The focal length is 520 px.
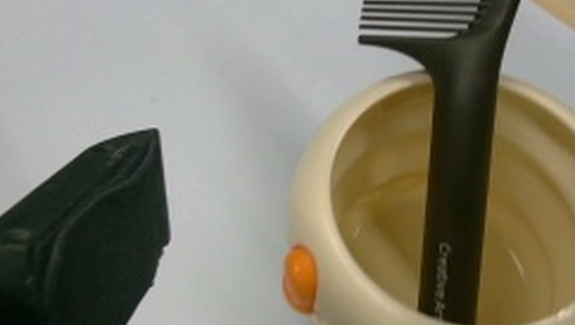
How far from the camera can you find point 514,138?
177 millimetres

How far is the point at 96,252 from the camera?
7.0 centimetres

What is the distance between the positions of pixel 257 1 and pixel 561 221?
0.23 meters

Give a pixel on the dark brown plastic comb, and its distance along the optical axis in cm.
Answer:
(455, 65), 14.1 cm

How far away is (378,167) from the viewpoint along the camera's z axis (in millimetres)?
204

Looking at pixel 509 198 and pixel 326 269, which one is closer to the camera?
pixel 326 269

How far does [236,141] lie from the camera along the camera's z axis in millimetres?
279

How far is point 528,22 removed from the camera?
0.30 meters

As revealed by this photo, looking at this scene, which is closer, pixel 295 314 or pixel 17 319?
pixel 17 319

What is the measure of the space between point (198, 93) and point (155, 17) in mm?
74

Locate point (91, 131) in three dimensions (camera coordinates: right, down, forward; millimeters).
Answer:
(-105, -17, 294)

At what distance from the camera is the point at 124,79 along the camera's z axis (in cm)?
31.1

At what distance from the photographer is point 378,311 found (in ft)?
0.42

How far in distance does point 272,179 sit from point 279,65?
0.251ft

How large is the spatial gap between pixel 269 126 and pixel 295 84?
32 mm

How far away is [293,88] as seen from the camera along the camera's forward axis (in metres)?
0.29

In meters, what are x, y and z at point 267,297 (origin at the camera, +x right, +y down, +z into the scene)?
(-0.008, 0.059, 0.234)

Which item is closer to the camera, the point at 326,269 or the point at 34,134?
the point at 326,269
